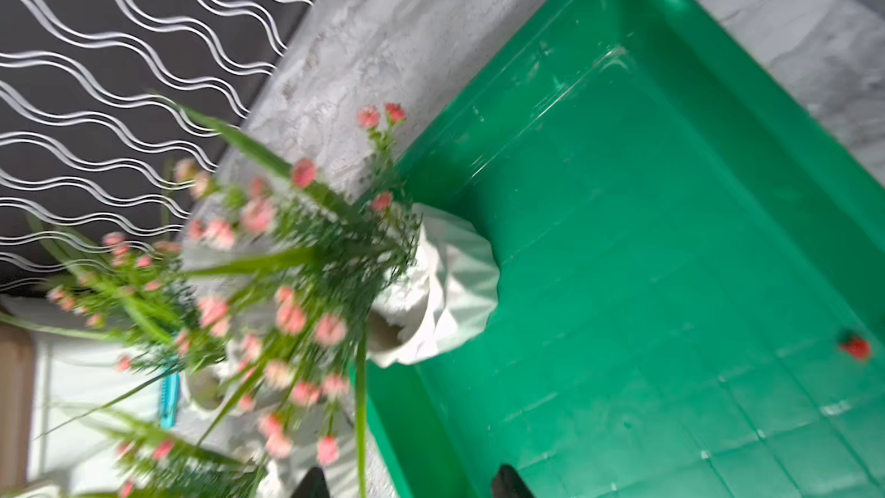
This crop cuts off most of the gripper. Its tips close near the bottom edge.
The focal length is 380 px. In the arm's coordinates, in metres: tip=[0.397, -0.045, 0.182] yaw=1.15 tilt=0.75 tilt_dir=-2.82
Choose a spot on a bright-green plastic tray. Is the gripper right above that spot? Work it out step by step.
Bright-green plastic tray: at (744, 471)
Where the gripper would land: (559, 378)
Error right in the image ≈ 0.086 m
Error up in the image ≈ -0.034 m
Image right, in the arm's axes = (cos(yaw), sin(yaw)) = (cos(1.15), sin(1.15)) = (0.408, 0.913)
Image up, in the arm's axes = (-sin(yaw), cos(yaw)) = (-0.913, 0.408)
Move = error right × image right + error up × image up = 0.086 × (0.408, 0.913) + (-0.034) × (-0.913, 0.408) = (0.066, 0.065) m
New position = tip + move = (0.397, -0.045) + (0.066, 0.065) = (0.463, 0.020) m
Length of the move = √(0.066² + 0.065²) = 0.093 m
Lined up (within 0.02 m)? 0.093 ≥ 0.02, so no
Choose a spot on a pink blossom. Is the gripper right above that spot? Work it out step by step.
Pink blossom: at (302, 173)
Where the gripper would land: (559, 378)
Error right in the image ≈ -0.052 m
Error up in the image ≈ 0.086 m
Image right, in the arm's axes = (cos(yaw), sin(yaw)) = (cos(1.15), sin(1.15)) = (0.408, 0.913)
Image up, in the arm's axes = (-sin(yaw), cos(yaw)) = (-0.913, 0.408)
Move = error right × image right + error up × image up = -0.052 × (0.408, 0.913) + 0.086 × (-0.913, 0.408) = (-0.100, -0.012) m
New position = tip + move = (0.397, -0.045) + (-0.100, -0.012) = (0.297, -0.057) m
Length of the move = √((-0.100)² + (-0.012)²) = 0.101 m
Lined up (within 0.02 m)? 0.101 ≥ 0.02, so no
